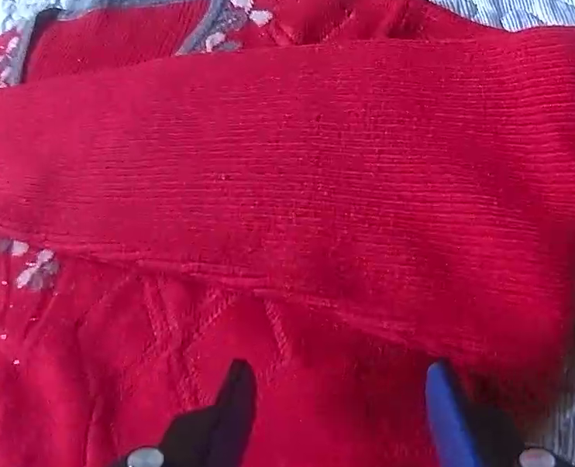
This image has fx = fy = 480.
Q: What's the depth of the red sweater @ x=106, y=445 in this frame? Answer in a sentence.
A: The depth of the red sweater @ x=106, y=445 is 0.147 meters.
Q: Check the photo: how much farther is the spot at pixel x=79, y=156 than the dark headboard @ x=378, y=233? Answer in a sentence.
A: I don't see a dark headboard.
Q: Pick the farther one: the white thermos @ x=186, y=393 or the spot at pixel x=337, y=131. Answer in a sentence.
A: I can't find the white thermos in this picture.
